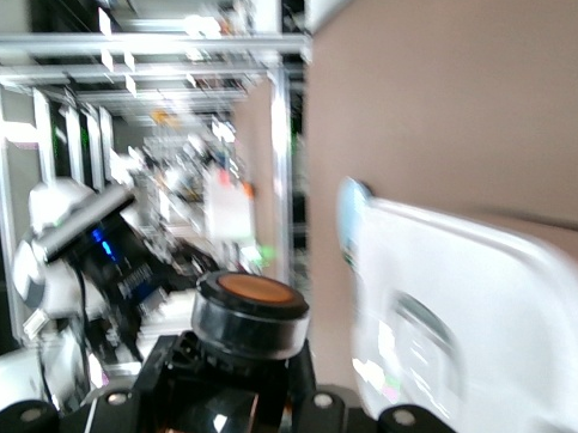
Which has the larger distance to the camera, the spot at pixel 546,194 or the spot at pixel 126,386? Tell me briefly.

Looks like the spot at pixel 546,194.

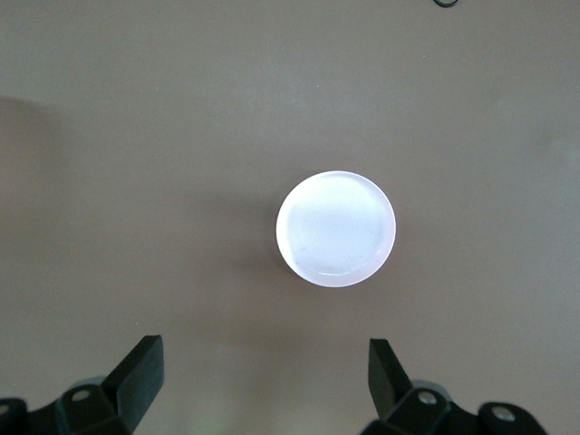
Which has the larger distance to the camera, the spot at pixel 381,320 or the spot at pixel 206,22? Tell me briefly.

Looks like the spot at pixel 381,320.

